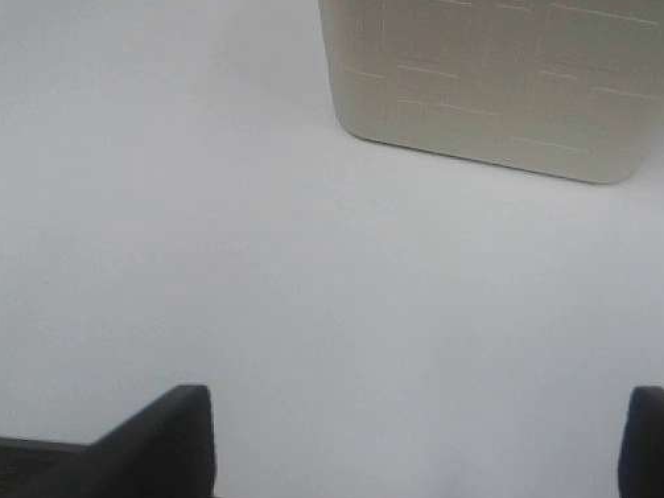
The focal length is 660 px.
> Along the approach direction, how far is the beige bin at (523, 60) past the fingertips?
219 millimeters
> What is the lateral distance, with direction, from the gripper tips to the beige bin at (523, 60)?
53 millimeters right
